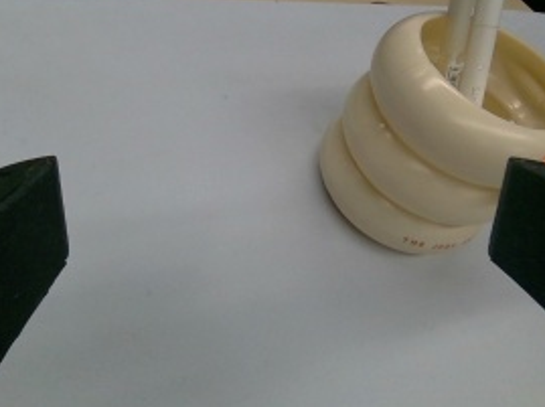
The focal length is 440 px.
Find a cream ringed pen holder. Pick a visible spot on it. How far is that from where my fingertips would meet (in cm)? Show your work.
Where the fingertips would meet: pixel (288, 175), depth ≈ 11.2 cm
Cream ringed pen holder: pixel (418, 146), depth ≈ 19.2 cm
Ahead = object depth − fingertip depth = 19.2 − 11.2 = 8.0 cm
Right of the fingertips ≈ 6.4 cm
Down from the fingertips ≈ -1.1 cm
Total distance = √(ahead² + right² + down²) = √(8.0² + 6.4² + (-1.1)²) = 10.3 cm
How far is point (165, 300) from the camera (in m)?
0.195
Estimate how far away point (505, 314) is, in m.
0.240
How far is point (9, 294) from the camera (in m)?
0.070
